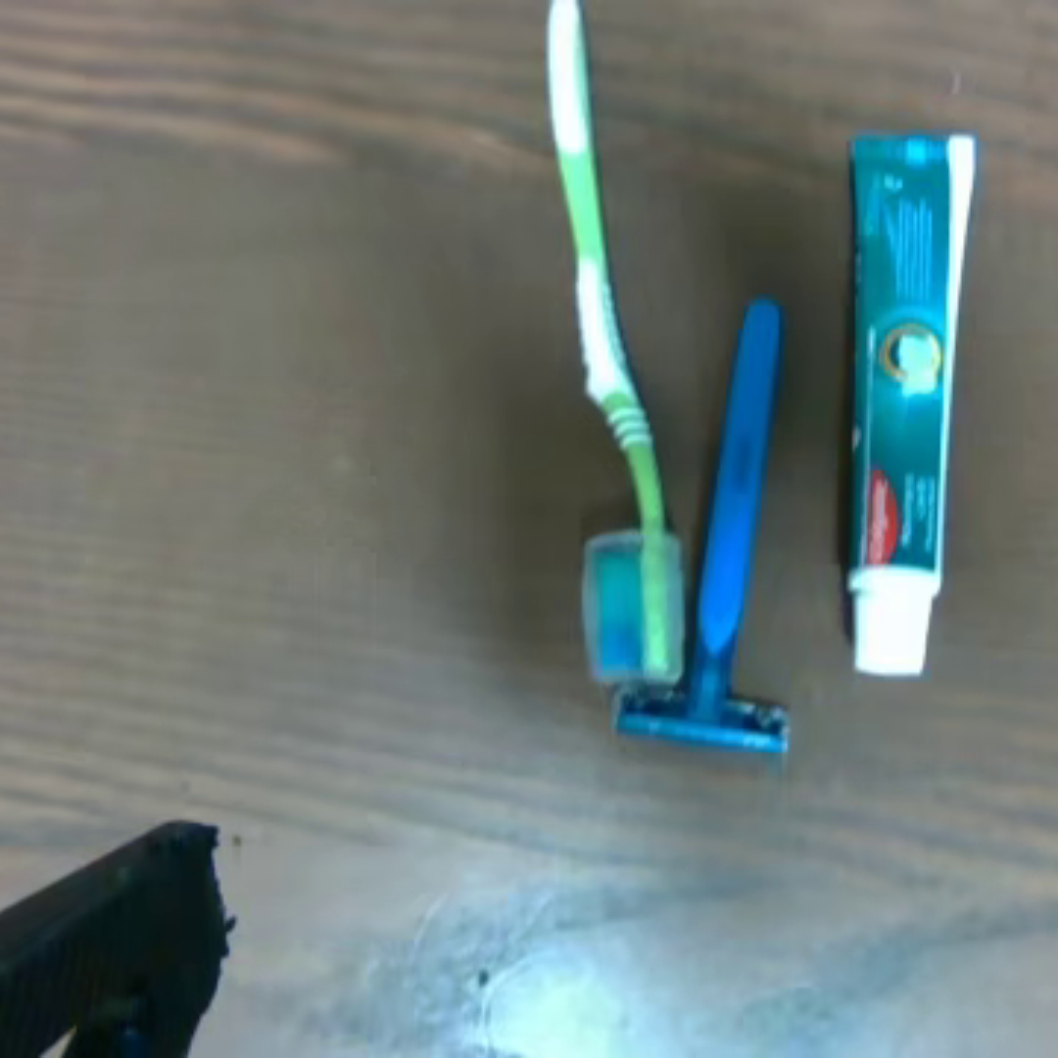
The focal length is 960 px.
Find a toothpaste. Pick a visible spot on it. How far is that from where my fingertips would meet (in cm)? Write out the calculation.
Where the fingertips would meet: pixel (646, 868), depth ≈ 9.5 cm
Toothpaste: pixel (915, 171), depth ≈ 25.3 cm
Ahead = object depth − fingertip depth = 25.3 − 9.5 = 15.8 cm
Right of the fingertips ≈ 7.0 cm
Down from the fingertips ≈ -12.9 cm
Total distance = √(ahead² + right² + down²) = √(15.8² + 7.0² + (-12.9)²) = 21.6 cm
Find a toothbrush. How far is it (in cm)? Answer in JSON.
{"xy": [606, 371], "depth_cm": 24.9}
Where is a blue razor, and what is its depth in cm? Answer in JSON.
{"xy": [692, 715], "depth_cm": 22.8}
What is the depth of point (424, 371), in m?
0.252
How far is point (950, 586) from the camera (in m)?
0.242
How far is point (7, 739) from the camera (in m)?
0.238
